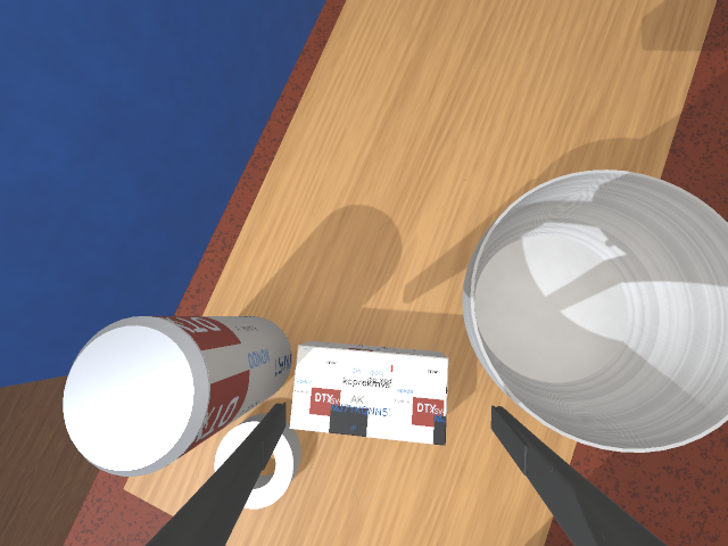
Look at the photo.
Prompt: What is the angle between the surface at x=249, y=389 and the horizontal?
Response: about 90 deg

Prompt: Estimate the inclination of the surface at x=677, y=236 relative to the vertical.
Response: about 8 deg

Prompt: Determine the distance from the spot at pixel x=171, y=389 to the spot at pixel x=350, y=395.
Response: about 11 cm

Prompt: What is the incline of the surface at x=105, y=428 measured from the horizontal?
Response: about 0 deg

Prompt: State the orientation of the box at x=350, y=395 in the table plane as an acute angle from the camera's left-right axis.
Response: about 4 deg

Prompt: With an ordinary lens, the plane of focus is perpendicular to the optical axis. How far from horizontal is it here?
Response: about 9 deg

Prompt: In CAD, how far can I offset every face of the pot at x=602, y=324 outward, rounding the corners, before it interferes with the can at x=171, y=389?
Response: about 12 cm

